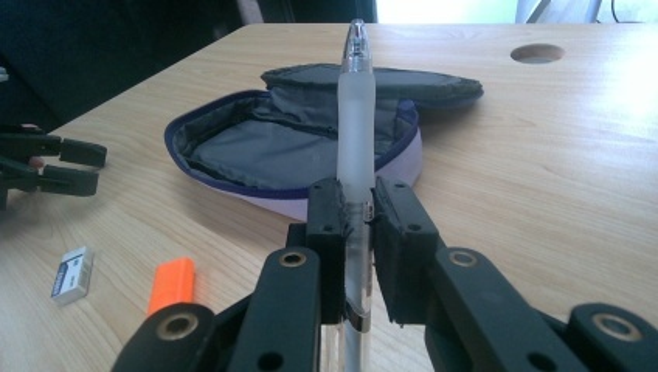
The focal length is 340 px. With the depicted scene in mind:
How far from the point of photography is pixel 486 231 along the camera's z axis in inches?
8.12

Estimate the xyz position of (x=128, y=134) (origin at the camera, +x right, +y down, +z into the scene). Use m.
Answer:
(-0.253, -0.065, 0.424)

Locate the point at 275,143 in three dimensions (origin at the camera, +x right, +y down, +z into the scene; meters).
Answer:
(-0.049, -0.039, 0.316)

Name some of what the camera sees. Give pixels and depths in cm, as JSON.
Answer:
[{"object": "pen", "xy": [354, 126], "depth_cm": 9.6}, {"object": "open case", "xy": [256, 160], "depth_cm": 30.1}]

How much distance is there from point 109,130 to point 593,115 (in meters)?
0.532

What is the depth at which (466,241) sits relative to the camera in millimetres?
204

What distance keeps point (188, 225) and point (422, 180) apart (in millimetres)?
186

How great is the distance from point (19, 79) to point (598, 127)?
52.41 inches

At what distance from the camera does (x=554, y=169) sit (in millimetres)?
231

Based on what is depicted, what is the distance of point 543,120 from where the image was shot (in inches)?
10.71

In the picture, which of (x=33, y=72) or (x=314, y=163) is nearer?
(x=314, y=163)

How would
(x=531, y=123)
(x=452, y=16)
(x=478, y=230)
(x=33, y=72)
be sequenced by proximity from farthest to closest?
(x=452, y=16) > (x=33, y=72) > (x=531, y=123) > (x=478, y=230)

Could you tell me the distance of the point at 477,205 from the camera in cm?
22.2

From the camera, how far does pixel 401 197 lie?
89mm

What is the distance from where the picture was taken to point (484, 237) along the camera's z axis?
0.203 meters

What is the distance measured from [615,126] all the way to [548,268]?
0.148 meters

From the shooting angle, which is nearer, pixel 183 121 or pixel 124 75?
pixel 183 121

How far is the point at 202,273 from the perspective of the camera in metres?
0.230
